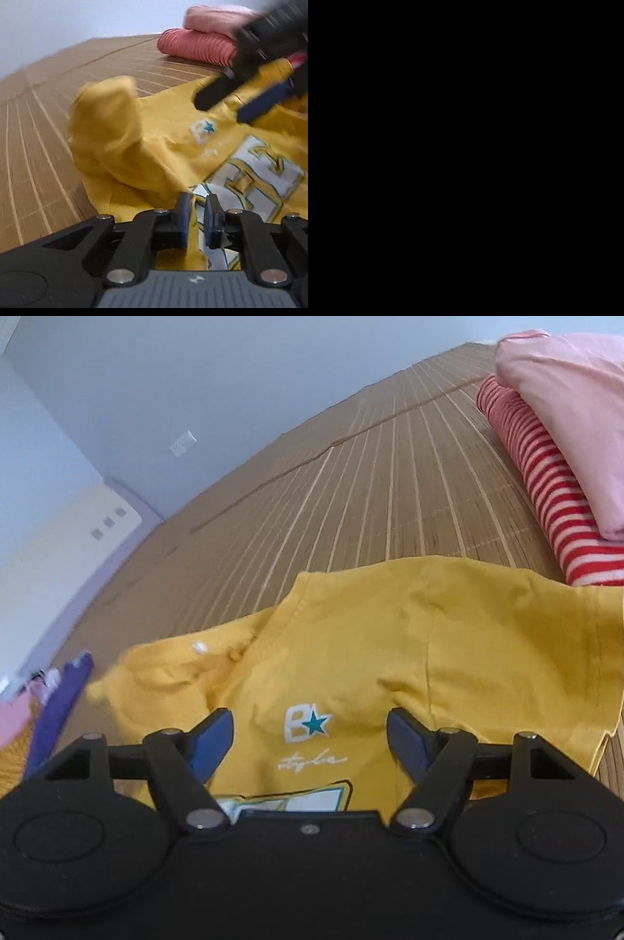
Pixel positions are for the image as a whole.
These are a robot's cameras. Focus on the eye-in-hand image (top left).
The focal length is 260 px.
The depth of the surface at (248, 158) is 18.1 centimetres.
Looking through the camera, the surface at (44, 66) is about 101.0 centimetres away.
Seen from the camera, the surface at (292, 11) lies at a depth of 11.5 centimetres.
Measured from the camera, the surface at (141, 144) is 16.0 centimetres away.
